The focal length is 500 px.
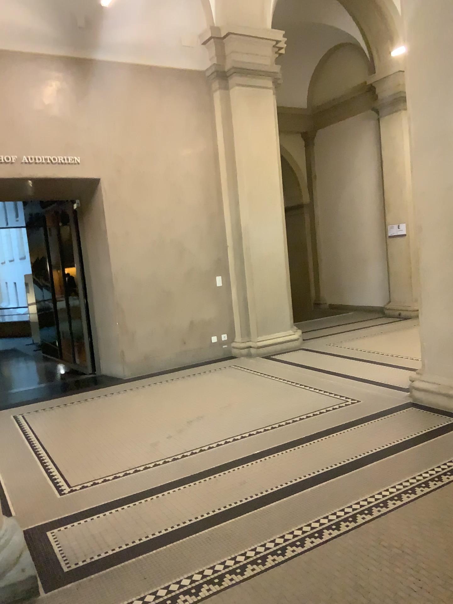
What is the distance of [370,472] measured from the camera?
11.0 ft

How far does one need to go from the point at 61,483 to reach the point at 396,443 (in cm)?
246

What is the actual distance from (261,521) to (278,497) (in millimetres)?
283

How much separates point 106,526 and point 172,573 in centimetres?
67

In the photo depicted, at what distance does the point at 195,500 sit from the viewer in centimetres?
321

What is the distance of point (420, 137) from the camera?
176 inches

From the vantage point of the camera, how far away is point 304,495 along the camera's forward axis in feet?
10.3

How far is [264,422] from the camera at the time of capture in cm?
454

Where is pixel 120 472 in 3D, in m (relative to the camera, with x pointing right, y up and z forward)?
(-0.78, -1.31, 3.75)

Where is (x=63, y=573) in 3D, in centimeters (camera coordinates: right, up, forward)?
(-81, -140, 253)

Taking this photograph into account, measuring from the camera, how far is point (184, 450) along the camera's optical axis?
160 inches

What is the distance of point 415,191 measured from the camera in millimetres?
4637

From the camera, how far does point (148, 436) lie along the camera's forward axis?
175 inches

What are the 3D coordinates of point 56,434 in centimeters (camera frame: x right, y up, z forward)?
(-156, -128, 465)

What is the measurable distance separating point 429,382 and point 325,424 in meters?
1.09

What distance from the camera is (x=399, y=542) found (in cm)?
257
